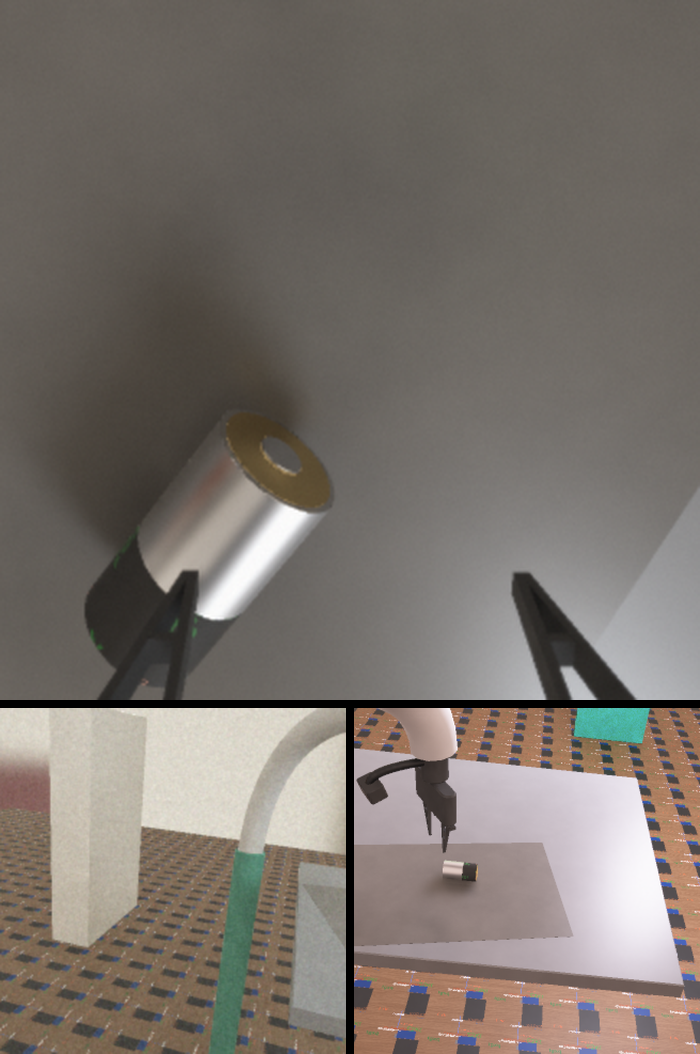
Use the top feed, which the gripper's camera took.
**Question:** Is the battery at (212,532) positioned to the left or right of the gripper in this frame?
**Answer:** left

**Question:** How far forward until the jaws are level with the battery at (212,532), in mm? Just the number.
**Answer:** 35

